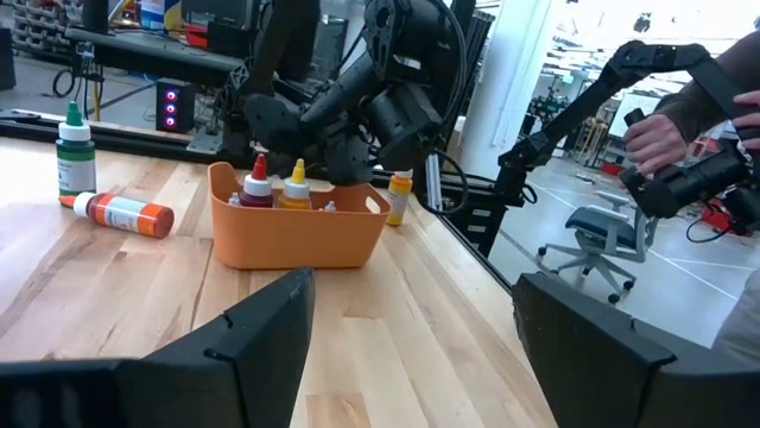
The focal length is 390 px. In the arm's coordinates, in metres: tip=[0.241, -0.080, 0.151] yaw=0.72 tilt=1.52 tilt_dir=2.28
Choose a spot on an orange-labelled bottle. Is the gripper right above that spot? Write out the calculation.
Orange-labelled bottle: at (140, 218)
Going straight down, the gripper lands: below the picture
Error right in the picture ~ -0.249 m
Error up in the picture ~ 0.297 m
Picture right, in the arm's axes = (cos(yaw), sin(yaw)) = (cos(0.72), sin(0.72)) = (0.752, 0.659)
Picture up, in the arm's axes = (-sin(yaw), cos(yaw)) = (-0.659, 0.752)
Move = error right * picture right + error up * picture up = -0.249 * (0.752, 0.659) + 0.297 * (-0.659, 0.752) = (-0.383, 0.059) m
Goal = tip + move = (0.241, -0.080) + (-0.383, 0.059) = (-0.142, -0.021) m
Distance to move = sqrt((-0.383)**2 + 0.059**2) = 0.388 m
Lined up (within 0.02 m)? 0.388 >= 0.02, so no
